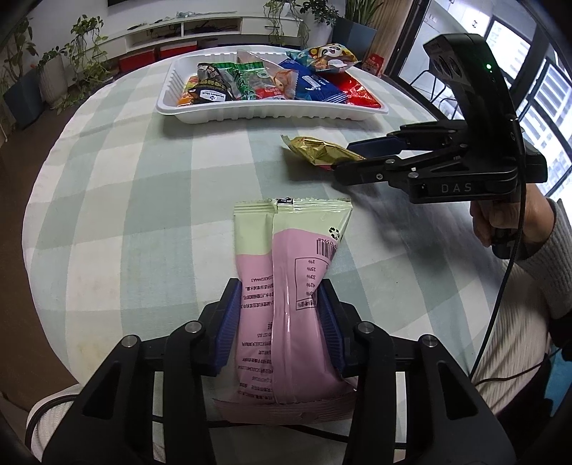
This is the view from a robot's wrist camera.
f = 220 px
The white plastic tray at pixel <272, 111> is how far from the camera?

About 21.2 cm.

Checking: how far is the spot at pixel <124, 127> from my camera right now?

About 19.1 cm.

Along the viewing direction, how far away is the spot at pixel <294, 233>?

About 12.0 cm.

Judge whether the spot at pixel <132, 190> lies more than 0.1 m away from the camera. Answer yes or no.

Yes.

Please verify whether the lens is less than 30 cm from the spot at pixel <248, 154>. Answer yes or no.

Yes.

